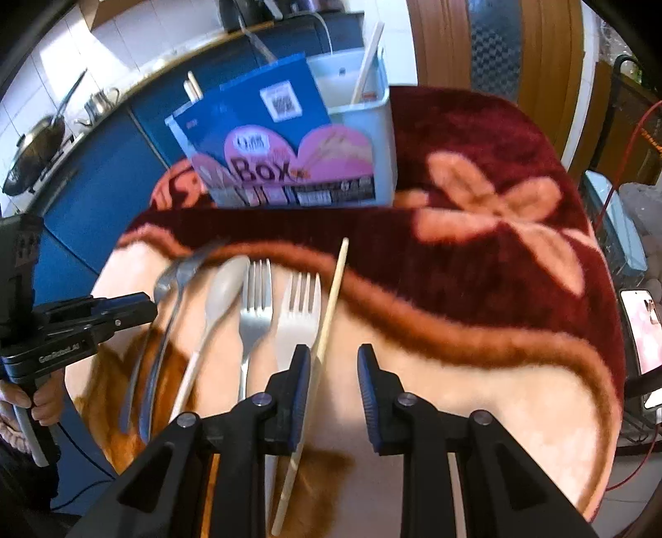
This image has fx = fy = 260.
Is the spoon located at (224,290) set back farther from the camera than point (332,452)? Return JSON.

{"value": true}

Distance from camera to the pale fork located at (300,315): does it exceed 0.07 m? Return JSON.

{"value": true}

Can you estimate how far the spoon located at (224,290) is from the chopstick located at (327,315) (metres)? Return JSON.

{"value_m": 0.078}

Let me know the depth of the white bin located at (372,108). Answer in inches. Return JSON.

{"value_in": 5.0}

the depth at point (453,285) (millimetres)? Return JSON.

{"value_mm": 140}

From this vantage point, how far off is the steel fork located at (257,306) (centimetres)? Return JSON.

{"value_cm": 16.2}

